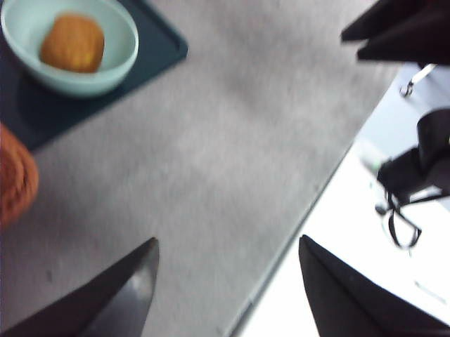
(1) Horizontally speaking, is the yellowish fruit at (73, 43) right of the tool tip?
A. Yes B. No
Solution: B
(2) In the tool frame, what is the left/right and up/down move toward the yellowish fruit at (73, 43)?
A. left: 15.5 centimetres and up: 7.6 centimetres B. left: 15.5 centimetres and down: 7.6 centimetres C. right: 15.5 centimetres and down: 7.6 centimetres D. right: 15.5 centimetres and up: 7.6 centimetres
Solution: A
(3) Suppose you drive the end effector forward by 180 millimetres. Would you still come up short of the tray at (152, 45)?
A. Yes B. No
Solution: A
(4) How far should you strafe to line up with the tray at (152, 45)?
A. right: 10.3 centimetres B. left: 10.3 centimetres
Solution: B
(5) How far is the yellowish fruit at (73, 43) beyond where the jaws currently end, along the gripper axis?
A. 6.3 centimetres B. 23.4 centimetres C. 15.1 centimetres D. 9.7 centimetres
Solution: B
